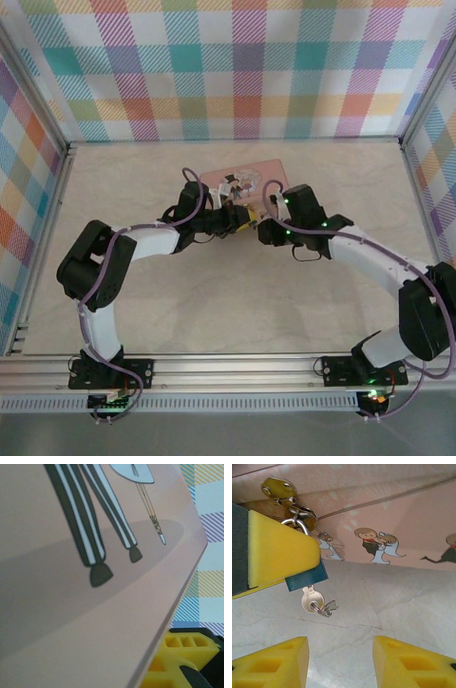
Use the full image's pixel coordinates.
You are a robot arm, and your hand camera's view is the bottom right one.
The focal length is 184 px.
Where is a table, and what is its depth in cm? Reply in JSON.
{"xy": [414, 618], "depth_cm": 18.7}
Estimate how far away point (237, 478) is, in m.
0.095
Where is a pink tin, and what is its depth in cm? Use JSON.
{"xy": [414, 506], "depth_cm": 7.6}
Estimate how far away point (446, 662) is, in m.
0.065
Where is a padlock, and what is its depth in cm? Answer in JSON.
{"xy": [307, 577], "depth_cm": 10.6}
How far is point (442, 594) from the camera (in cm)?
18.1
